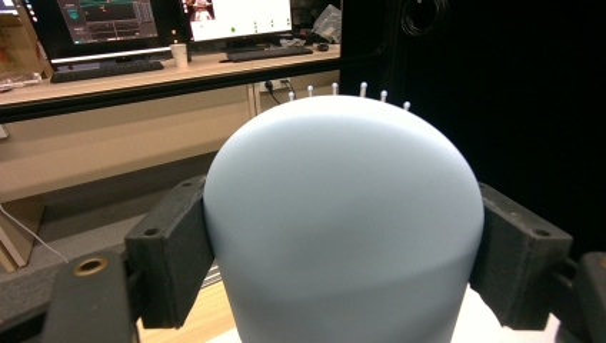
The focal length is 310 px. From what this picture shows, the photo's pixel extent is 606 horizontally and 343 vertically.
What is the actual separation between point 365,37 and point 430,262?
134.0 cm

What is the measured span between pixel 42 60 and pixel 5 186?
1.897ft

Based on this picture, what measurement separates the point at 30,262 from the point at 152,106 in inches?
35.99

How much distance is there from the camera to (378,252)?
0.07 metres

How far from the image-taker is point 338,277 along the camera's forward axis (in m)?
0.08

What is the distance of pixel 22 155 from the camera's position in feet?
4.08

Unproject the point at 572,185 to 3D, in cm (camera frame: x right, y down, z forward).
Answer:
(76.2, 3.7, 87.1)

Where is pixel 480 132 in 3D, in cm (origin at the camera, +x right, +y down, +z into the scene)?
(61.5, -13.8, 106.8)

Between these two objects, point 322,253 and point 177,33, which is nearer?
point 322,253

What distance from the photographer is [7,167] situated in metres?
1.24

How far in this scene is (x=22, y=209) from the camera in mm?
1513

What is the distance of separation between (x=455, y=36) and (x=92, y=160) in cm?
156.0

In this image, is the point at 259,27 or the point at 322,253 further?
the point at 259,27

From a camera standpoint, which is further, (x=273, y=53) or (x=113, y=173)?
(x=273, y=53)

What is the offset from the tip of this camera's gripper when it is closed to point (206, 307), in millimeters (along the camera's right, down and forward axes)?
(-145, 183, 320)

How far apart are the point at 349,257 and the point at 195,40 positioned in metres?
1.88

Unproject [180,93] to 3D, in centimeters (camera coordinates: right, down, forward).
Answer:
(-38.2, -24.5, 96.5)

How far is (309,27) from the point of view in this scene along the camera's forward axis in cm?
217.6

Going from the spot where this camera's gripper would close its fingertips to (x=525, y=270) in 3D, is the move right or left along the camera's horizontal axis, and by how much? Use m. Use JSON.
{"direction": "right", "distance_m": 0.040}

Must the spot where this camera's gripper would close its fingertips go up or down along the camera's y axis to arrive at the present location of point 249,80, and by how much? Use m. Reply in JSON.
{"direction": "up", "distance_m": 0.322}

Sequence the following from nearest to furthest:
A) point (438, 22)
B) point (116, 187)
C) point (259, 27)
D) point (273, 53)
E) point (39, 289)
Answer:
point (438, 22) < point (39, 289) < point (273, 53) < point (259, 27) < point (116, 187)

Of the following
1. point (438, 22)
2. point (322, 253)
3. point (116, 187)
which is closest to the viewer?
point (322, 253)

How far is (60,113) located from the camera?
32.69 inches

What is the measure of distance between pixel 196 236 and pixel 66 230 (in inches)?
78.73

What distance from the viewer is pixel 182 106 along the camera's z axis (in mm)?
1510

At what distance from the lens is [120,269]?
0.201ft

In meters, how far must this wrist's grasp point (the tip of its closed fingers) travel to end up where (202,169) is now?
2.20
